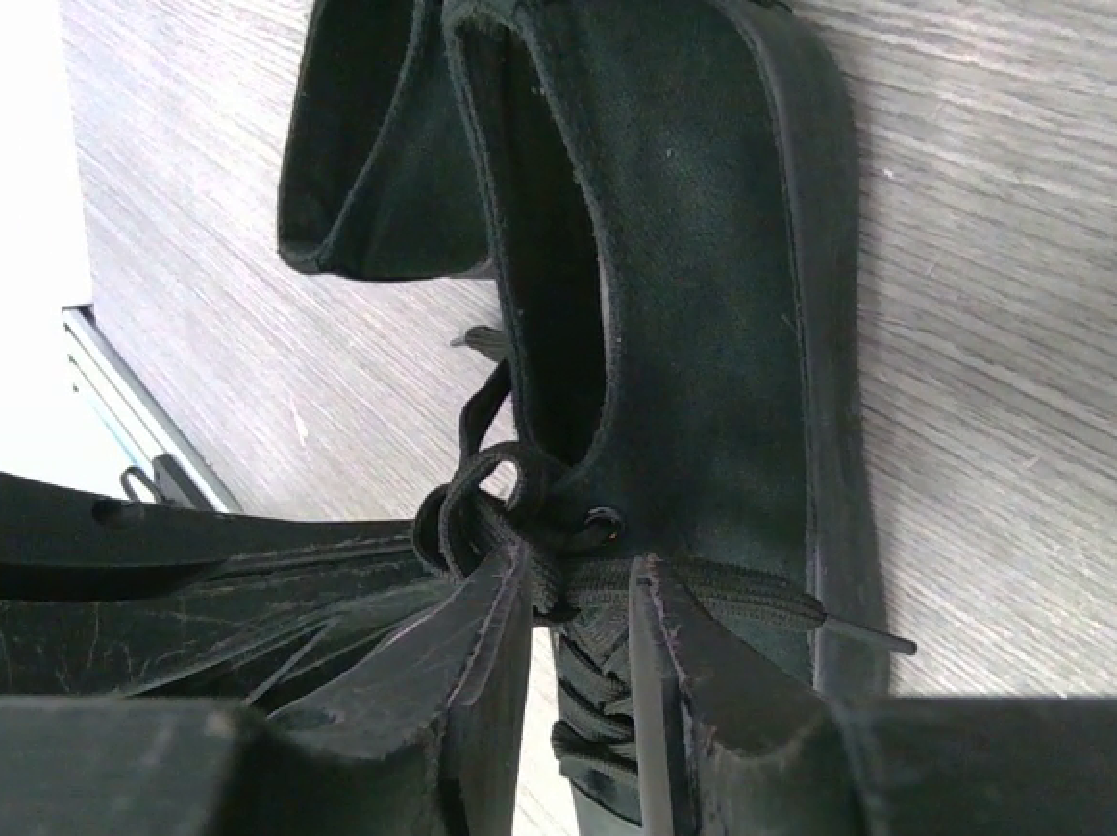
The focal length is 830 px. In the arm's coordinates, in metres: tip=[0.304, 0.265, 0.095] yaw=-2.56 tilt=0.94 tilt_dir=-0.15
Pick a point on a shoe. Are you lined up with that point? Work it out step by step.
Shoe: pixel (654, 114)
Going straight down, the gripper lands at: (703, 508)
Offset right in the image ≈ -0.009 m
Offset up in the image ≈ 0.076 m
Image right, in the arm's axes = (cos(yaw), sin(yaw)) = (cos(-2.56), sin(-2.56)) = (-0.836, -0.549)
Image up, in the arm's axes = (-sin(yaw), cos(yaw)) = (0.549, -0.836)
Move = offset right × image right + offset up × image up = -0.009 × (-0.836, -0.549) + 0.076 × (0.549, -0.836) = (0.049, -0.059) m
Goal = tip + move = (0.304, 0.265) + (0.049, -0.059) = (0.353, 0.206) m
Length of the move = √(0.049² + (-0.059)²) = 0.077 m
Lined up (within 0.02 m)? 0.077 ≥ 0.02, so no
